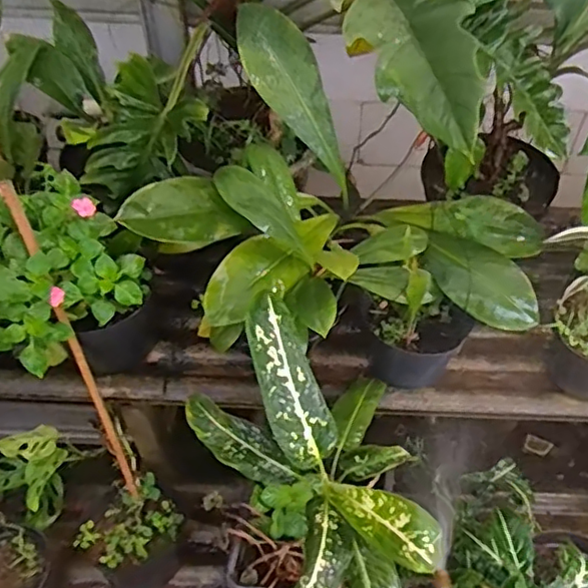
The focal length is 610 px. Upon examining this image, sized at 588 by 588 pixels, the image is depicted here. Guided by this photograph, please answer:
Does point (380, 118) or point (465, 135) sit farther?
point (380, 118)

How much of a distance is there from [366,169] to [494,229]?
0.886 metres

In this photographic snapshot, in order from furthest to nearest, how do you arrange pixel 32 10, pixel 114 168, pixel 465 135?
pixel 32 10 > pixel 114 168 > pixel 465 135

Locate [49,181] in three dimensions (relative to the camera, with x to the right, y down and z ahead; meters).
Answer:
(-0.323, -0.147, 0.854)

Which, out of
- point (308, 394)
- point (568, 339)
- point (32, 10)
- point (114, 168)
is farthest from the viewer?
point (32, 10)

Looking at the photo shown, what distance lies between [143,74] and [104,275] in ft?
1.028

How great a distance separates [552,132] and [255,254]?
0.477m

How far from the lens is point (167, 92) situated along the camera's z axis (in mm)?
970

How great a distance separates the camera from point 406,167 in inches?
40.78

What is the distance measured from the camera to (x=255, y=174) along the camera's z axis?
0.916m

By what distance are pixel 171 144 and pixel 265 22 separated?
231 millimetres

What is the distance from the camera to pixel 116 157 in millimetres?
1007

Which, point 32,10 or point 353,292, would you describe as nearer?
point 353,292

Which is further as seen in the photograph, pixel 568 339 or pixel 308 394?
pixel 568 339

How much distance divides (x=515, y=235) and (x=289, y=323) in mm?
410

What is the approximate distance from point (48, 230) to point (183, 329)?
30.2cm

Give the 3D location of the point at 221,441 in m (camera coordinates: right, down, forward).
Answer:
(-0.095, 0.198, 0.810)

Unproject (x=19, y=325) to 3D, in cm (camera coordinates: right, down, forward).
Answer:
(-34.7, 4.2, 80.5)

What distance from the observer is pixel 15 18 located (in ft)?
3.827

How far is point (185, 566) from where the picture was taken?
3.510 feet

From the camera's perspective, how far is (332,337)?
1.080 metres

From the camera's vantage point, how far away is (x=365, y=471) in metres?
0.802

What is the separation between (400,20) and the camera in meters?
0.604
